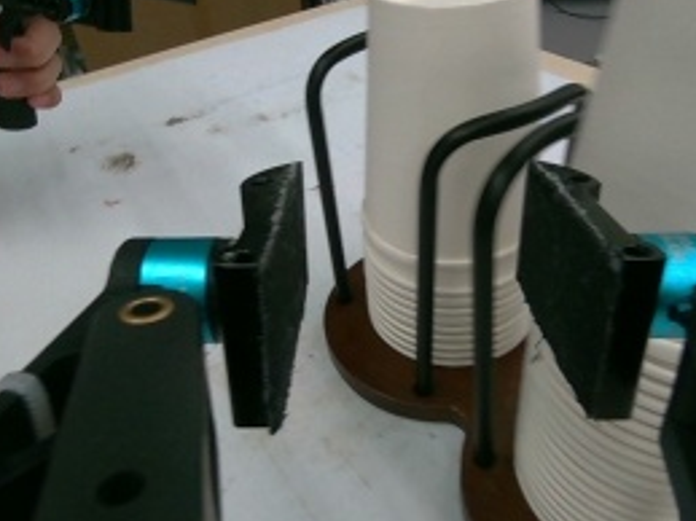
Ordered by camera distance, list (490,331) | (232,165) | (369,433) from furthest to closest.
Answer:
(232,165), (369,433), (490,331)

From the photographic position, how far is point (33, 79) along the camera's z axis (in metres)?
0.340

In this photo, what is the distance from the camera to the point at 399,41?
0.179 metres

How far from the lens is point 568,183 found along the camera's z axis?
0.092m

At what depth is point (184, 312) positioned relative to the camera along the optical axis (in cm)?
7.2

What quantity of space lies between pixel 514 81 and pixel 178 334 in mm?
148

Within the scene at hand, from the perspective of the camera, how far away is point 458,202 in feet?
0.673

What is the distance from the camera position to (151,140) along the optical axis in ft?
1.491

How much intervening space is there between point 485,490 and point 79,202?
32.1cm

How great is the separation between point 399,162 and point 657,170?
4.19 inches

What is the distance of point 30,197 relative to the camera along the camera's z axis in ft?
1.338

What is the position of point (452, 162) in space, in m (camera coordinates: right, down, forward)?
(0.036, -0.034, 0.198)

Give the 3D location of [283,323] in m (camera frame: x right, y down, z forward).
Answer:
(-0.010, 0.010, 0.091)

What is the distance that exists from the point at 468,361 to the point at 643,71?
0.160m

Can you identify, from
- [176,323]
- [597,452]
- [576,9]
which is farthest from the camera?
[576,9]

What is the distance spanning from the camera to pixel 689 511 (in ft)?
0.226

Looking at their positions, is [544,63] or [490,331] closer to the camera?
[490,331]

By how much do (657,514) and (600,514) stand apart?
16 mm

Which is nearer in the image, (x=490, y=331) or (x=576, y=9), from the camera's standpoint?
(x=490, y=331)

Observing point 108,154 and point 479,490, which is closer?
point 479,490

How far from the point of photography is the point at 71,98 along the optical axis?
538 mm

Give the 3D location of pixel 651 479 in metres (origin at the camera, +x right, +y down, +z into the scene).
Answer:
(0.075, 0.054, 0.143)

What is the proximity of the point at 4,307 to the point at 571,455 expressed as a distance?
0.973ft
